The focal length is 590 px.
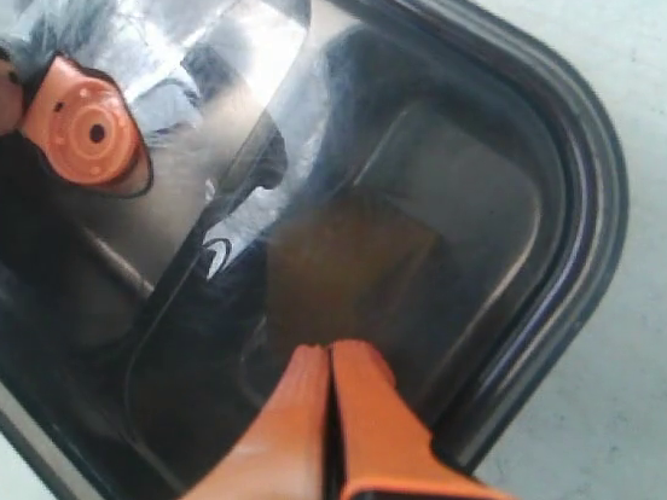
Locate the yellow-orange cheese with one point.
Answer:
(351,261)

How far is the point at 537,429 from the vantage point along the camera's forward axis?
0.183 meters

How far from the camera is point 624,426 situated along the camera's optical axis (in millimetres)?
173

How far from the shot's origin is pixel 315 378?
100 mm

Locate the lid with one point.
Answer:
(512, 205)

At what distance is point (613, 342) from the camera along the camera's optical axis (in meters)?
0.175

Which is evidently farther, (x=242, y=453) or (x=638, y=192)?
(x=638, y=192)

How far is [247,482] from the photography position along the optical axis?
2.86 inches

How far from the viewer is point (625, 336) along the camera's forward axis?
6.83 inches

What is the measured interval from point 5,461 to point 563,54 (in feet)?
0.911

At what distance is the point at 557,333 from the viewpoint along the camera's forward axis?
0.399 ft

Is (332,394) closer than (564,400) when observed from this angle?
Yes

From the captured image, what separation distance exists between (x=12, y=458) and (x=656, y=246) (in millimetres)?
268

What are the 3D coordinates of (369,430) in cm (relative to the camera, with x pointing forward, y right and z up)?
(8.4, 0.5, -2.5)

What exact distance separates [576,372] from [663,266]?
3.9cm

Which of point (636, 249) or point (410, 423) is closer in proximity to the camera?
point (410, 423)

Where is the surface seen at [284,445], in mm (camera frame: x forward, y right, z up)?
(81, -7, -26)

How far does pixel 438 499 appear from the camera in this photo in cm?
6.8

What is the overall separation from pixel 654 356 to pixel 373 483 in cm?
13.1
